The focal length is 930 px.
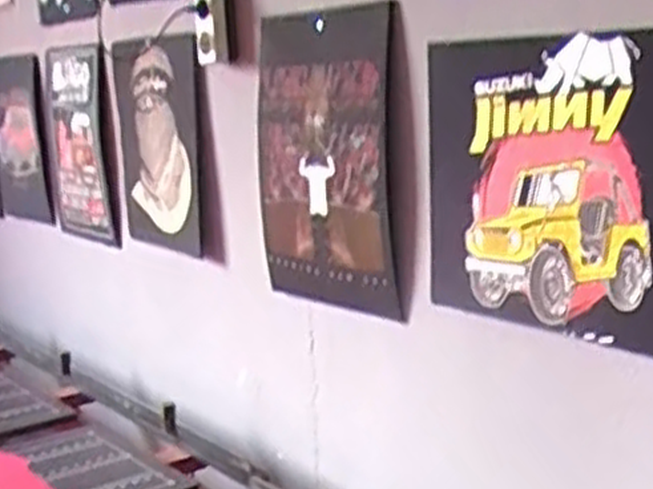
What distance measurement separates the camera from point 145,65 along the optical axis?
63.01 inches

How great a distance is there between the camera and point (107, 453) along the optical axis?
1537 millimetres

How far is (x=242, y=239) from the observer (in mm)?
1563

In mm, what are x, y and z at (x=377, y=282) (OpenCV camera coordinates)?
(67, 50, 1230)

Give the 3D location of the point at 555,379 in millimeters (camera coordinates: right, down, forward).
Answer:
(261, 154, 1040)

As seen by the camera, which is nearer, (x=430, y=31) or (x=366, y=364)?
(x=430, y=31)

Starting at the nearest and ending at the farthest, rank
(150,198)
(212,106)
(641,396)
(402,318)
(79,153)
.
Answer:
(641,396) < (402,318) < (212,106) < (150,198) < (79,153)

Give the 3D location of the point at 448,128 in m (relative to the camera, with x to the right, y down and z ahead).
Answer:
(0.141, -0.134, 1.066)

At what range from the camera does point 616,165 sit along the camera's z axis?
2.913 feet

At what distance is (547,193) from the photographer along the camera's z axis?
0.966 meters

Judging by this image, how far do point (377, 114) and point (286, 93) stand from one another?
7.39 inches

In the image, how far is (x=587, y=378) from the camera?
0.976m

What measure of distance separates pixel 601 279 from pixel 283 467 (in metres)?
0.720

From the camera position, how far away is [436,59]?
1.065m

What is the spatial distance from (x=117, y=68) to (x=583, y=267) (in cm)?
104.6

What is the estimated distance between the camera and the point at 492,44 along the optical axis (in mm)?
992

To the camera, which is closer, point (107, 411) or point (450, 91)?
point (450, 91)

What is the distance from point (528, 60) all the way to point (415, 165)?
0.212m

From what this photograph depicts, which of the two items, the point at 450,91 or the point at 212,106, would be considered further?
the point at 212,106

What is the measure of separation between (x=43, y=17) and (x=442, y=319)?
4.228ft

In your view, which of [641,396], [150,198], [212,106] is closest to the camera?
[641,396]

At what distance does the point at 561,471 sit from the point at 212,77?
2.556 feet

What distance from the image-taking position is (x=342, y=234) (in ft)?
4.096
